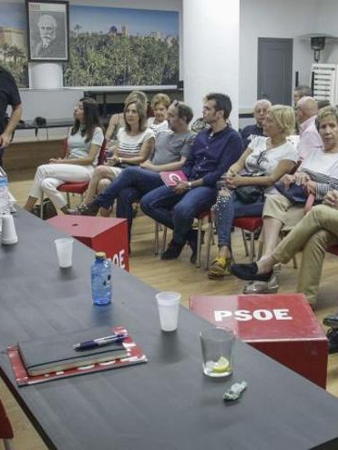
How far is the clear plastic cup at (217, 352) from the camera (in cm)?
154.2
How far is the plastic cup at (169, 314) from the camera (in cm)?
178.0
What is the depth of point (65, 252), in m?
2.281
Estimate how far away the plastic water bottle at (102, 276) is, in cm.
196.6
